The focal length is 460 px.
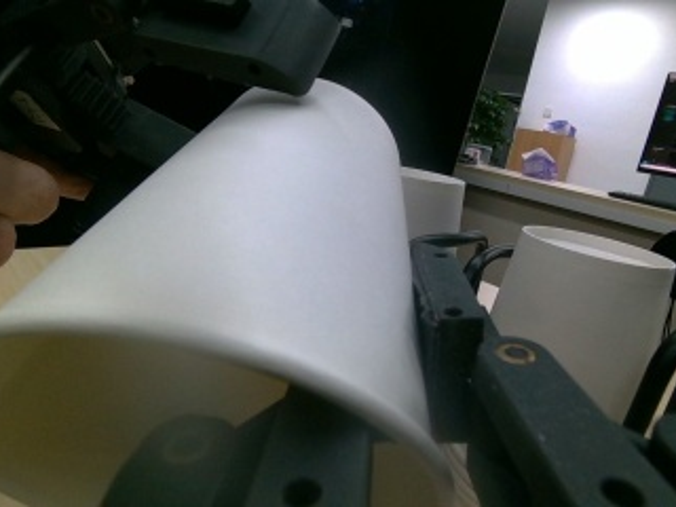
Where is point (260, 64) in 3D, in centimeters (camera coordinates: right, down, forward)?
(-1.5, -3.7, 9.1)

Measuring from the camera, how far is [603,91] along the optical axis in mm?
3211

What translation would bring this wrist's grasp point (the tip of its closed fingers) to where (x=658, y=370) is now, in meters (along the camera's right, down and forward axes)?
(0.080, 0.028, 0.019)

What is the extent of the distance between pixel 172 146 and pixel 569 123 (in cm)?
378.9

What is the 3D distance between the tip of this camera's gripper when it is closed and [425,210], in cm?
10.8

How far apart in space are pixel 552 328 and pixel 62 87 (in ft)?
0.58

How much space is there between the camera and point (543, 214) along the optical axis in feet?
5.13

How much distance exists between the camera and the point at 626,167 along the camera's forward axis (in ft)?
10.29

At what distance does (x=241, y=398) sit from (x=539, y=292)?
0.10 metres

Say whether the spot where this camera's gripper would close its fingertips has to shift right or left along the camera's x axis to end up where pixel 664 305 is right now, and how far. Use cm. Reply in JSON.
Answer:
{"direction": "right", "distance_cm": 9.8}

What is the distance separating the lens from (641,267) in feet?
0.47

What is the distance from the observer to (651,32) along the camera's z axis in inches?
117.89

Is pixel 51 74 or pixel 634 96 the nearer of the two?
pixel 51 74

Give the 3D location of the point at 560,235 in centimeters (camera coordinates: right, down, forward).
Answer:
(8.8, -0.7, 17.6)

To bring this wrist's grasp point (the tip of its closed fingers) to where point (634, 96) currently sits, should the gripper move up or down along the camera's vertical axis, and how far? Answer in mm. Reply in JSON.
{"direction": "up", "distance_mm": 1106}

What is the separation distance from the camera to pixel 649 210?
52.64 inches

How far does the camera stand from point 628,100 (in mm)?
3107

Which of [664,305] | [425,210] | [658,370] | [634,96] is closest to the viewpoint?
[658,370]

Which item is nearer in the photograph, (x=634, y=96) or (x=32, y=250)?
(x=32, y=250)

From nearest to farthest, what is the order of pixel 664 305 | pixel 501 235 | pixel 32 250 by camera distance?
pixel 664 305
pixel 32 250
pixel 501 235

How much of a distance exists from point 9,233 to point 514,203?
66.40 inches

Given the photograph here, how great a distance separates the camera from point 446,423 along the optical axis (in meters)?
0.07

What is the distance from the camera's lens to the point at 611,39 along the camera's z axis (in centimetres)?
315.2

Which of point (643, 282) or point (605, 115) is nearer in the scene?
point (643, 282)

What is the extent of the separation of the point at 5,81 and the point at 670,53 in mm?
3855

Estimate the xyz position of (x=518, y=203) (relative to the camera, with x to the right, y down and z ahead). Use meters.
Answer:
(0.654, -0.180, 1.628)

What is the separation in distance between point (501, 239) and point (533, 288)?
1.62 metres
